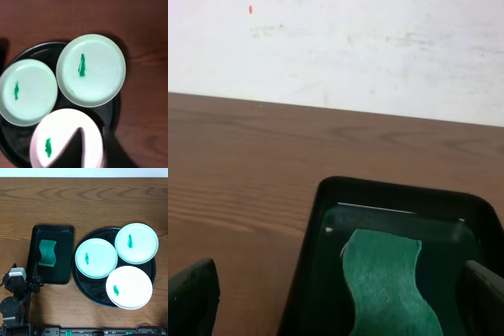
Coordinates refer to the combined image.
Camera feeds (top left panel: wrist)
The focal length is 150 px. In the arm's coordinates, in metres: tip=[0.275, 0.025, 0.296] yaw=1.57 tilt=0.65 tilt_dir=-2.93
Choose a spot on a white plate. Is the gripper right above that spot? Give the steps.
White plate: at (59, 140)
Where the gripper would land: (109, 121)
Gap right in the picture ≈ -0.130 m
Gap up in the picture ≈ -0.050 m
Picture right, in the arm's axes = (cos(yaw), sin(yaw)) = (cos(1.57), sin(1.57)) = (0.001, 1.000)
Picture up, in the arm's axes = (-sin(yaw), cos(yaw)) = (-1.000, 0.001)
Move = gap right × picture right + gap up × picture up = -0.130 × (0.001, 1.000) + (-0.050) × (-1.000, 0.001) = (0.050, -0.130) m
Goal = tip + move = (0.275, 0.025) + (0.050, -0.130) = (0.325, -0.105) m
Length of the move = √(0.050² + (-0.130)²) = 0.139 m
Lined up (within 0.02 m)? 0.139 ≥ 0.02, so no
